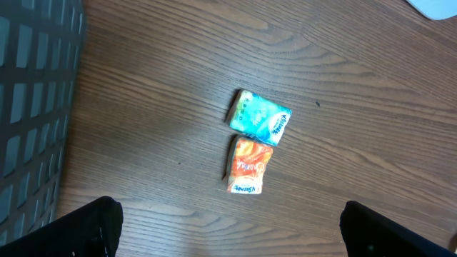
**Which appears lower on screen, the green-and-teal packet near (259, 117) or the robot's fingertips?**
In the photo, the robot's fingertips appear lower than the green-and-teal packet near (259, 117).

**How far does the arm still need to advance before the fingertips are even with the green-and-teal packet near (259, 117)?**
Around 0.207 m forward.

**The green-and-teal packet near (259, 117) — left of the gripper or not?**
No

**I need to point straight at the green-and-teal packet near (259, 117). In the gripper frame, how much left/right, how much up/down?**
It's 0.039 m right and 0.047 m down in the gripper's frame.

